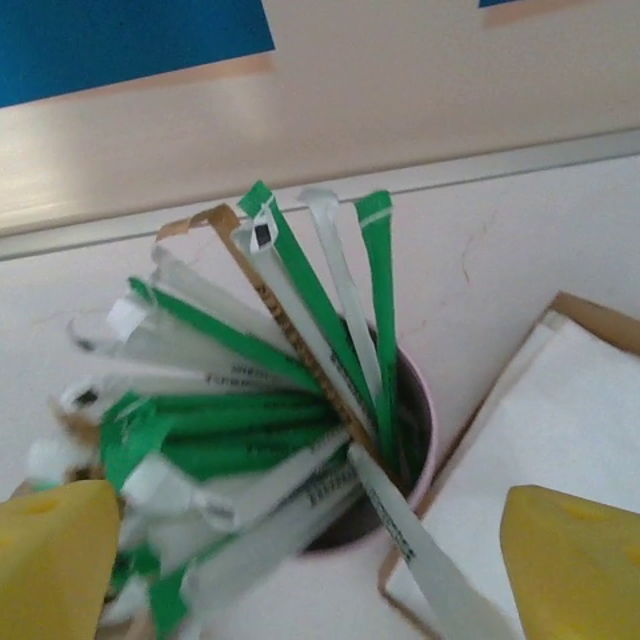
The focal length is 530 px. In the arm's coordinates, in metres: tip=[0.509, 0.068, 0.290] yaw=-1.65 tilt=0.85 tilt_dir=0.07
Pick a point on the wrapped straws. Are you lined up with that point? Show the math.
Wrapped straws: at (266, 387)
Going straight down, the gripper lands at: (362, 516)
Offset right in the image ≈ -0.042 m
Offset up in the image ≈ 0.055 m
Image right, in the arm's axes = (cos(yaw), sin(yaw)) = (cos(-1.65), sin(-1.65)) = (-0.079, -0.997)
Image up, in the arm's axes = (-sin(yaw), cos(yaw)) = (0.997, -0.079)
Move = offset right · image right + offset up · image up = -0.042 · (-0.079, -0.997) + 0.055 · (0.997, -0.079) = (0.058, 0.038) m
Goal = tip + move = (0.509, 0.068) + (0.058, 0.038) = (0.567, 0.106) m
Distance to move = √(0.058² + 0.038²) = 0.069 m
Lined up (within 0.02 m)? 0.069 ≥ 0.02, so no
